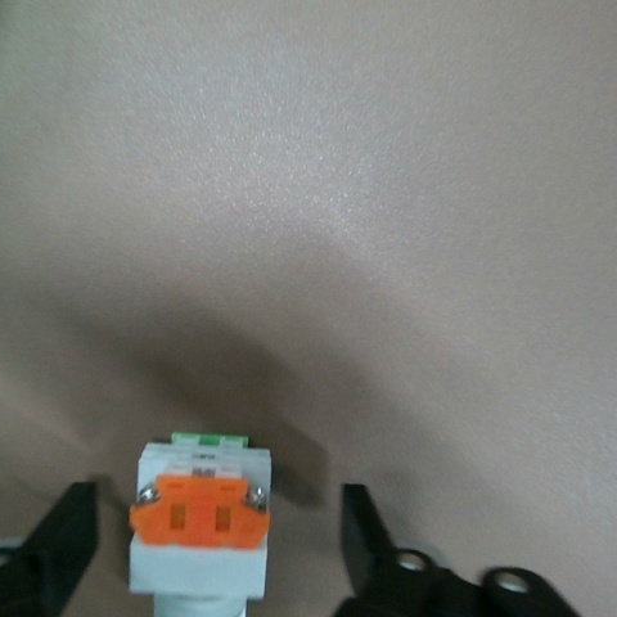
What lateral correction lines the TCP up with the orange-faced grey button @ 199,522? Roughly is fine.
4 mm left
